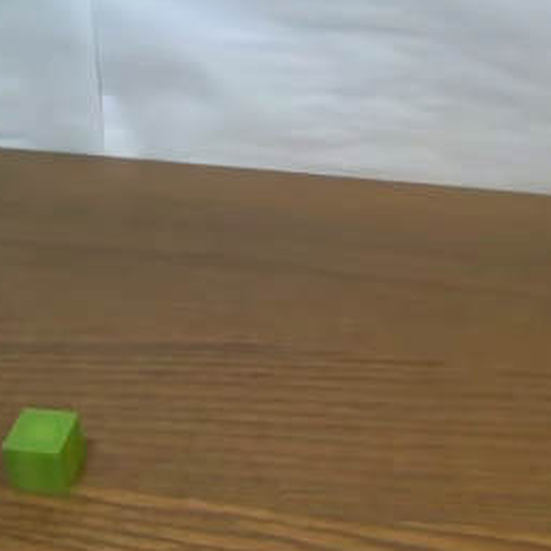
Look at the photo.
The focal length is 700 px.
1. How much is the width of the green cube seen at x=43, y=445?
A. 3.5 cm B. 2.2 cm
A.
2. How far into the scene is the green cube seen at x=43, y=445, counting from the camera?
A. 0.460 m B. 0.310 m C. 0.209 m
B.
